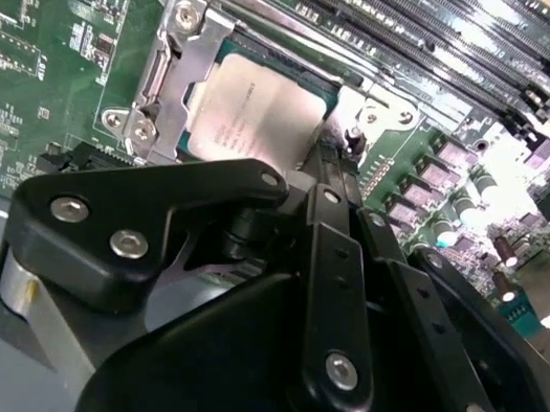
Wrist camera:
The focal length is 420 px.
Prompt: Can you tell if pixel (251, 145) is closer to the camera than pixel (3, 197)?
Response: Yes.

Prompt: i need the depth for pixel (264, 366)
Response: 6.7 centimeters.

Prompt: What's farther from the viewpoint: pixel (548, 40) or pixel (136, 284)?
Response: Pixel (548, 40).

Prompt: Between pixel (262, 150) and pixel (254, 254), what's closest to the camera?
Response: Pixel (254, 254).

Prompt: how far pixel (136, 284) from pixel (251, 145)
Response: 9.1 centimeters.

